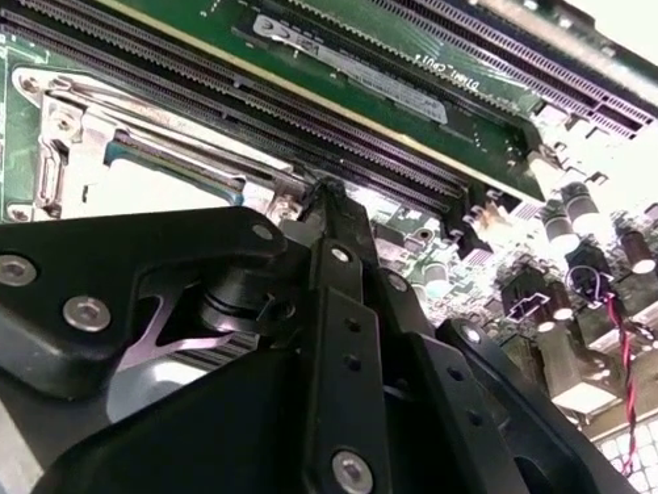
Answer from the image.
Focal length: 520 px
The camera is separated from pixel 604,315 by 0.18 m.
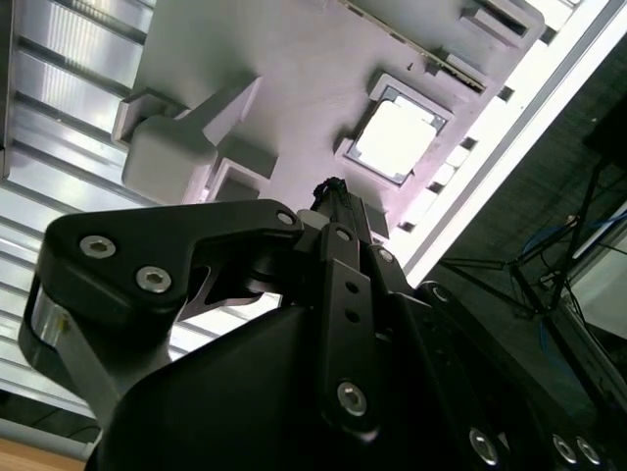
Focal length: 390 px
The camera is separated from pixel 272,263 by 0.11 m.
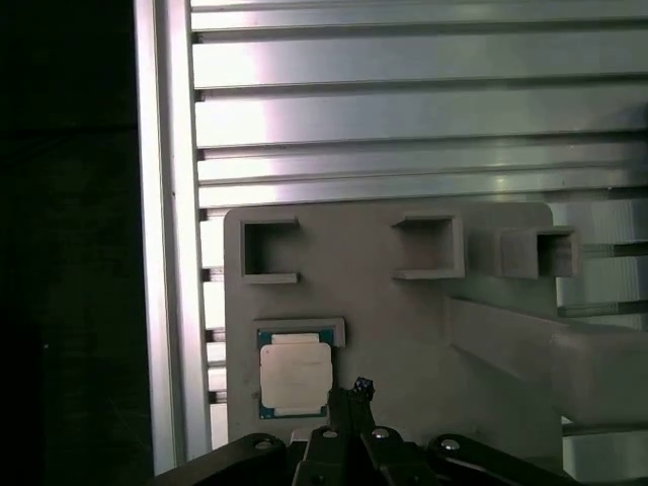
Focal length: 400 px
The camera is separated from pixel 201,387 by 0.26 m.
